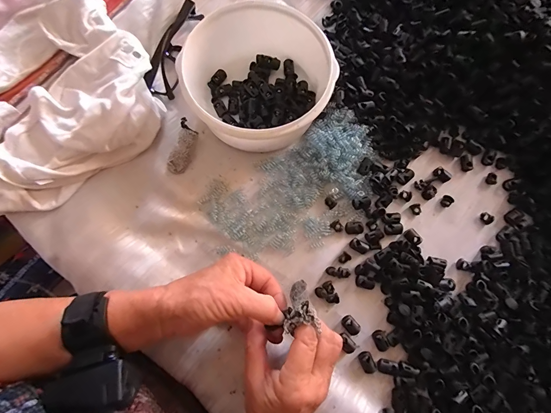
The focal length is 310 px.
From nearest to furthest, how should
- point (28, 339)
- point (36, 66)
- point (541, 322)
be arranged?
point (28, 339) < point (541, 322) < point (36, 66)

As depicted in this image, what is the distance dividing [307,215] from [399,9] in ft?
0.926

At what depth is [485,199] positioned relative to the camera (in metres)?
0.370

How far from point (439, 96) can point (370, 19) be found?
0.134m

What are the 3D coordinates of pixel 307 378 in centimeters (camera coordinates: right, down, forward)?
(2.6, 14.0, 25.1)

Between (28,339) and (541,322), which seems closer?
(28,339)

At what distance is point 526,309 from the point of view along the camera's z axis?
12.84 inches

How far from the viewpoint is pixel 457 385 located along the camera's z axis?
1.007ft

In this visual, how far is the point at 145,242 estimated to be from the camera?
0.351 meters

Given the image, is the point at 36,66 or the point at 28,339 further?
the point at 36,66

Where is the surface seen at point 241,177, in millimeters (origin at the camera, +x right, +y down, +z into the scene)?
(-41, -35, 369)

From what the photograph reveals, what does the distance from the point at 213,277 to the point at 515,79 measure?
40.5 cm

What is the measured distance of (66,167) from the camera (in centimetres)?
34.7

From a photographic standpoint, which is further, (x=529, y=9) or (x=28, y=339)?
(x=529, y=9)

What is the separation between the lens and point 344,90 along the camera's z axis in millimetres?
371

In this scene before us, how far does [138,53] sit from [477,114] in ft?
1.347

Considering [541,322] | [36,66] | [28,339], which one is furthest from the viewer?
[36,66]

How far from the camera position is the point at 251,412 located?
0.262 meters

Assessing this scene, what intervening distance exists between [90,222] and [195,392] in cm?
21.8

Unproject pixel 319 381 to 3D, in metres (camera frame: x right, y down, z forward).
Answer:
(0.037, 0.148, 0.260)

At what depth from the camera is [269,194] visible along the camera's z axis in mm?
363

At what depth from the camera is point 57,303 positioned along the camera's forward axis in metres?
0.267

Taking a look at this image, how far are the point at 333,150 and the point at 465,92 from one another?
0.564 ft
